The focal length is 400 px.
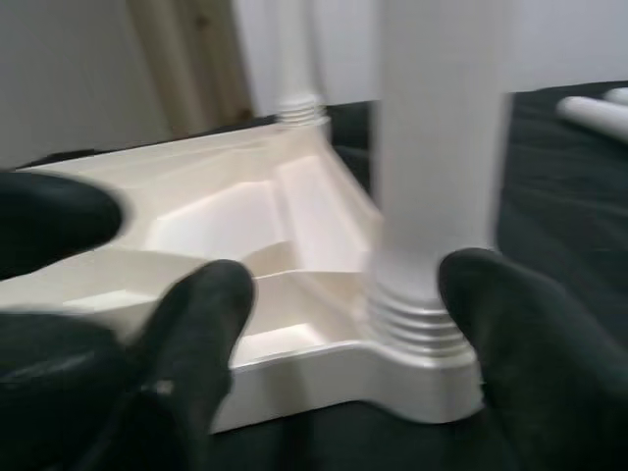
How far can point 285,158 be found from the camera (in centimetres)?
40.1

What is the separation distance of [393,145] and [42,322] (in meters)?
0.096

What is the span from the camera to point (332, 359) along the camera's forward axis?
0.482 feet

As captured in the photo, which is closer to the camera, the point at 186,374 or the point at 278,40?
the point at 186,374

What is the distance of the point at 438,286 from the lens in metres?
0.105

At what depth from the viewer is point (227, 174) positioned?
0.381m

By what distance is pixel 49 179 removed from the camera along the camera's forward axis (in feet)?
0.332

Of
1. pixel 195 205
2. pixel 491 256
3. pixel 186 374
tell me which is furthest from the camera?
pixel 195 205

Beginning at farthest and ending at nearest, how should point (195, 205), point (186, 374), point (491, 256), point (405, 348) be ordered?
1. point (195, 205)
2. point (405, 348)
3. point (491, 256)
4. point (186, 374)

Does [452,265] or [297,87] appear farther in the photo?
[297,87]

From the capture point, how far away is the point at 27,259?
0.101m

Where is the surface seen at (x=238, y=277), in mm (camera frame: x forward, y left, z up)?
(92, 17, -11)

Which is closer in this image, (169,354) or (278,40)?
(169,354)

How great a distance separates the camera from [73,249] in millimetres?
107

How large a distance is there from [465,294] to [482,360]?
14 millimetres

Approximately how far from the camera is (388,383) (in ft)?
0.483

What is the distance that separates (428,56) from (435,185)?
3.5cm

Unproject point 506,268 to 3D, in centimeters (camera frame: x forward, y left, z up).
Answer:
(8.1, -4.0, -0.8)

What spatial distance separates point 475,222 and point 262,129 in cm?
32.2

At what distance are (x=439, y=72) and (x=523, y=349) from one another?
72mm

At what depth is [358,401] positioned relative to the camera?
159mm

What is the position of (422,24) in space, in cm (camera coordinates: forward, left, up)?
(10.1, -2.8, 5.2)

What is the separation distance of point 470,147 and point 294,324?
0.122 metres
